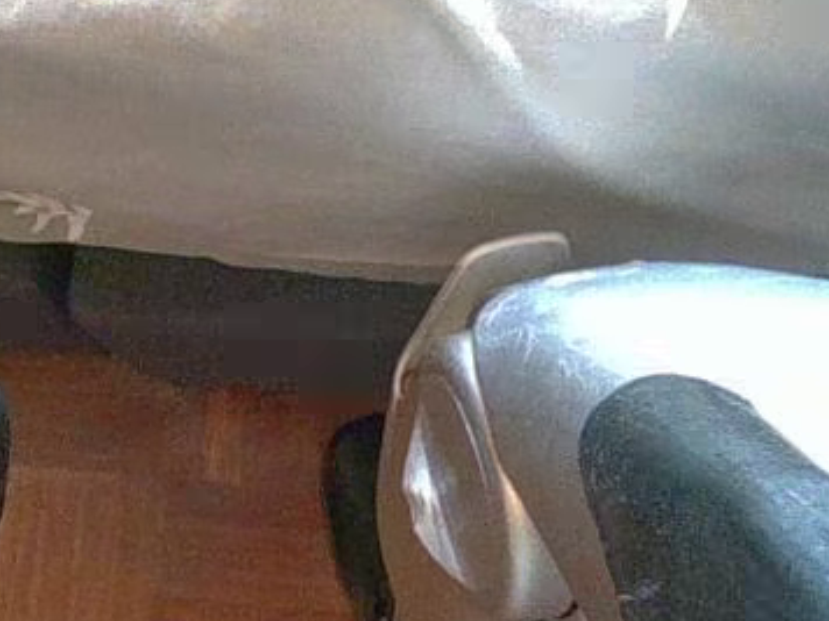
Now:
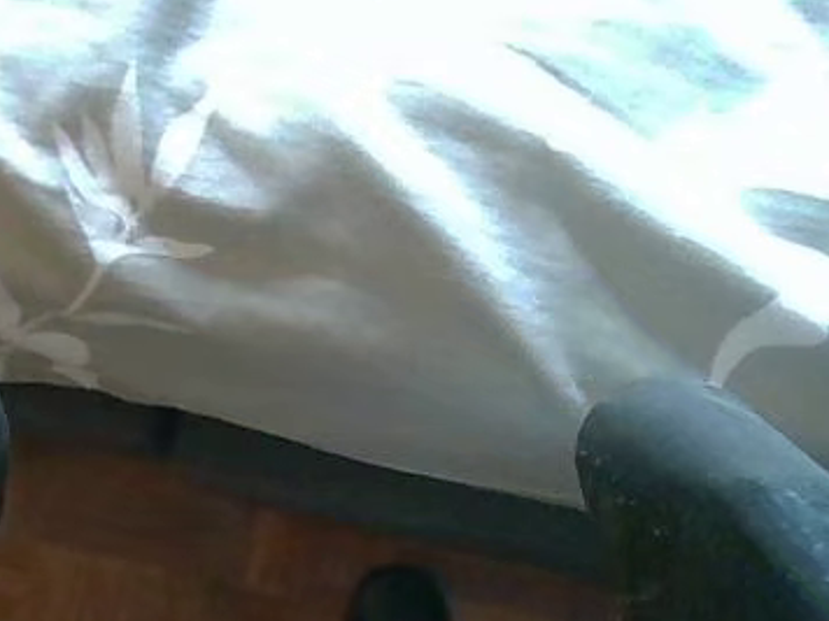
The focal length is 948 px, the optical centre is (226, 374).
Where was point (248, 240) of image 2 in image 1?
out of view
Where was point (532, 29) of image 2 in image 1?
out of view
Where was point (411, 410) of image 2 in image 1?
[305, 134]
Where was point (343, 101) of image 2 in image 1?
out of view
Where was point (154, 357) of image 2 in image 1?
out of view
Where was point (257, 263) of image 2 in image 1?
out of view
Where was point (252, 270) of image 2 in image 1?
out of view
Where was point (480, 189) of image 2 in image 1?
out of view
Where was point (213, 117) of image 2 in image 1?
out of view
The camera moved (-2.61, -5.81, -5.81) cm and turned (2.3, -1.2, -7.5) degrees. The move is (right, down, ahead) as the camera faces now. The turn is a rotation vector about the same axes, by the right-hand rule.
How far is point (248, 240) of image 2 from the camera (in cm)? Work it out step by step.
Match in image 1: out of view, so can't triangulate
Estimated depth: about 25.3 cm
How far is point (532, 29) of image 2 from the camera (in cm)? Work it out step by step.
Match in image 1: out of view, so can't triangulate
Estimated depth: about 23.9 cm
